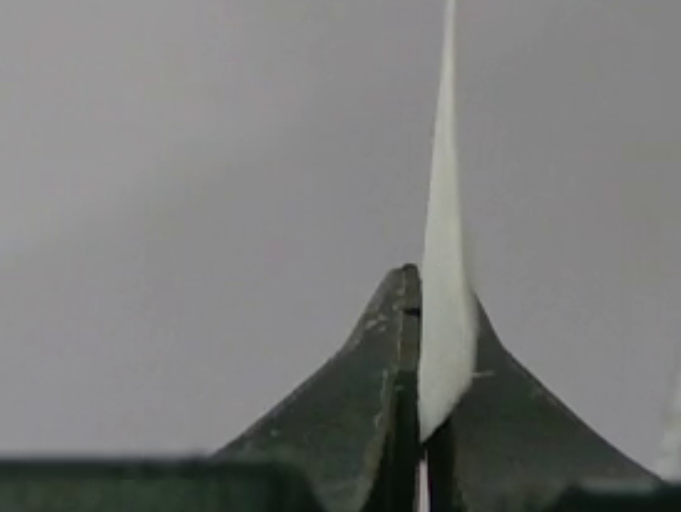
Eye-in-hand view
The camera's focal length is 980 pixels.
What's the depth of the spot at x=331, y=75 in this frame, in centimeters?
67.6 cm.
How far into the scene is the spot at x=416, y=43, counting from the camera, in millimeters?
680 mm.
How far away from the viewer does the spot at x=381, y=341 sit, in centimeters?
11.5 cm.
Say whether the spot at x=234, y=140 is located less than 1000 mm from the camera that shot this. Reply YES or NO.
YES.
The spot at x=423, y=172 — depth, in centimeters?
70.4 cm.
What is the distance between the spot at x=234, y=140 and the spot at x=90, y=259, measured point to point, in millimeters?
126 mm.
